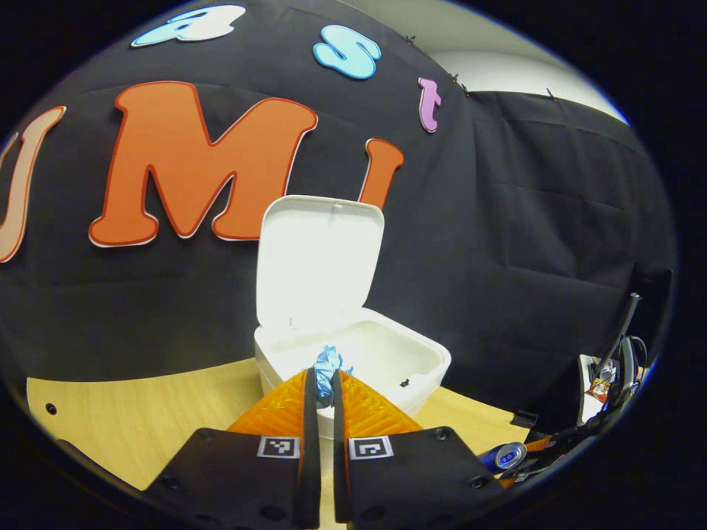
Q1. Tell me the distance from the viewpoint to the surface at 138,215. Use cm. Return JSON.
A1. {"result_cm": 24.2}

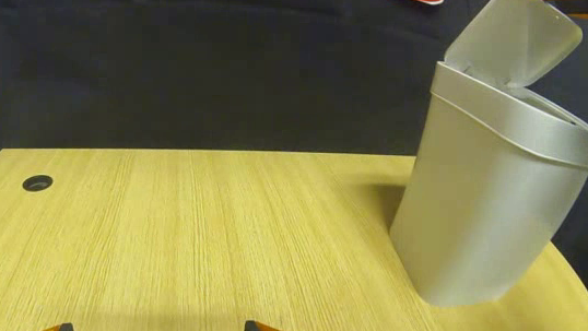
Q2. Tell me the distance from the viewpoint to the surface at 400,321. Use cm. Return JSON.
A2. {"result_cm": 32.5}

